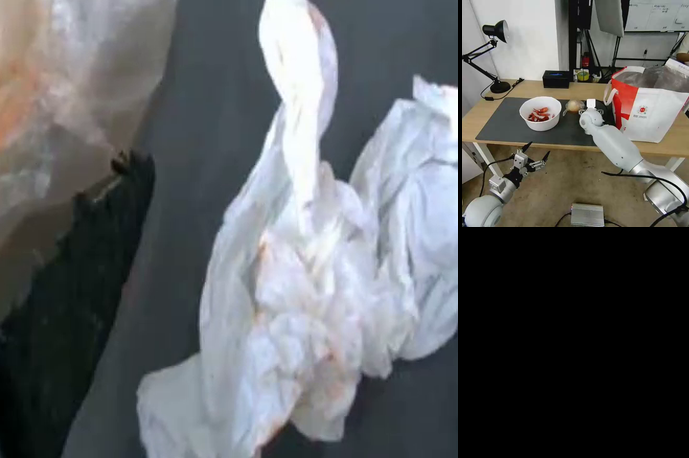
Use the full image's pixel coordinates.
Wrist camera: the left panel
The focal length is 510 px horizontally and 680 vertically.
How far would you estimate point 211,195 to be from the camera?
0.13 metres

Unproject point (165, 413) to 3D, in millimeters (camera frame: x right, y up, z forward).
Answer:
(-11, -25, 97)

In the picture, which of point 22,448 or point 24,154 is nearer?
point 22,448

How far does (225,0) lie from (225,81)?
0.084 ft

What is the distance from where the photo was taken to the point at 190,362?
0.334 ft

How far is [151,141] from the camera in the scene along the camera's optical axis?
13.7 cm

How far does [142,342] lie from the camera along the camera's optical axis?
0.12m

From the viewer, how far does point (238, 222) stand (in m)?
0.11

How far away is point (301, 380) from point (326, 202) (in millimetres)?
26

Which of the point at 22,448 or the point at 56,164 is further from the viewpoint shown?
the point at 56,164

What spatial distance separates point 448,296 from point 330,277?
1.21 inches

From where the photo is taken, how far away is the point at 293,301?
9.3 cm

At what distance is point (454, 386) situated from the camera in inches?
4.30

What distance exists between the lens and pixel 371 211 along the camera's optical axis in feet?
0.34

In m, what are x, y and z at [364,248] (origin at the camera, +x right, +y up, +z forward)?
(0.027, -0.003, 0.099)

